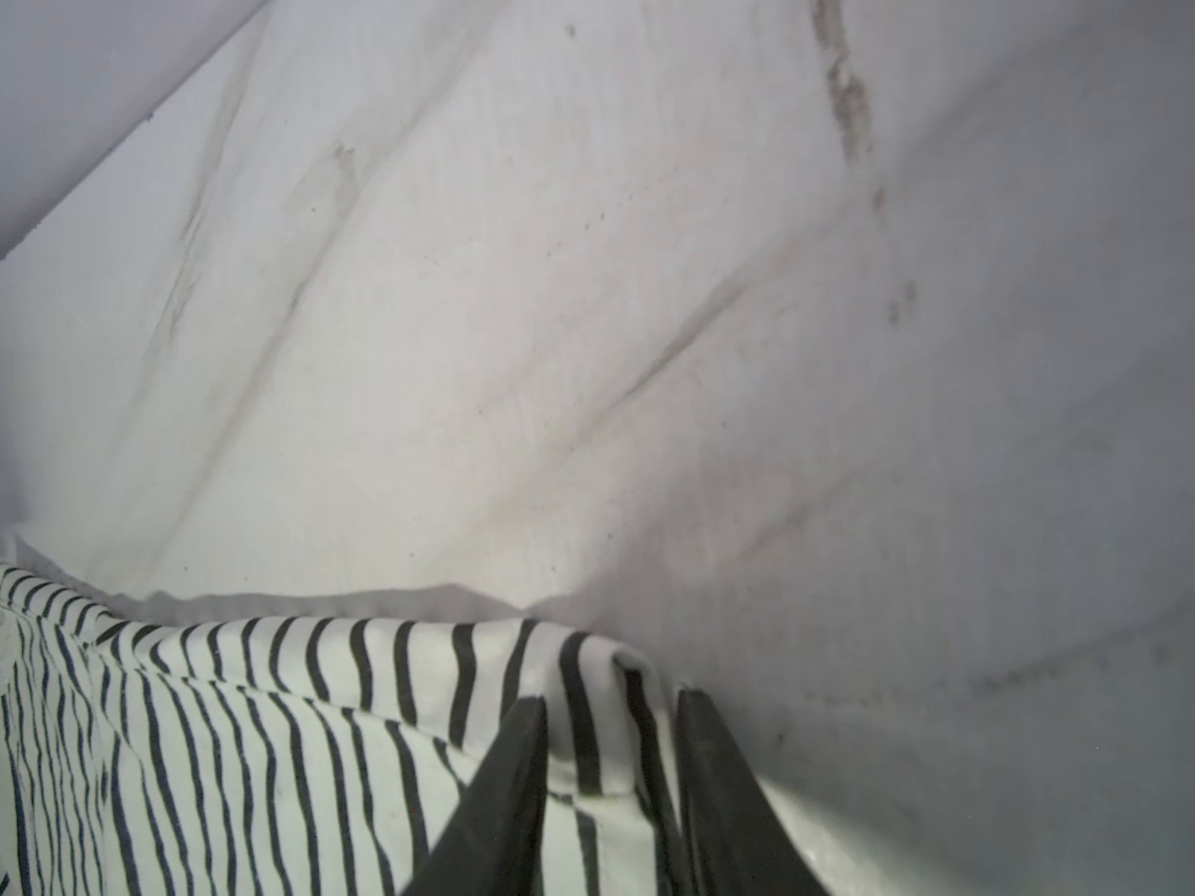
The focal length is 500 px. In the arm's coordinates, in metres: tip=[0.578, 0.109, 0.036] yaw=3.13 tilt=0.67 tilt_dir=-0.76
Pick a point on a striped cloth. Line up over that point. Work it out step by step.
Striped cloth: pixel (253, 754)
Spot straight below the gripper: (601, 721)
Error right in the image ≈ -0.141 m
Error up in the image ≈ -0.055 m
Image right, in the arm's axes = (cos(yaw), sin(yaw)) = (cos(3.13), sin(3.13)) = (-1.000, 0.012)
Image up, in the arm's axes = (-sin(yaw), cos(yaw)) = (-0.012, -1.000)
Move = error right × image right + error up × image up = -0.141 × (-1.000, 0.012) + (-0.055) × (-0.012, -1.000) = (0.142, 0.053) m
Target = tip + move = (0.578, 0.109) + (0.142, 0.053) = (0.720, 0.162) m
Distance to move = √(0.142² + 0.053²) = 0.152 m
Lined up before moving (within 0.02 m)? 0.152 ≥ 0.02, so no
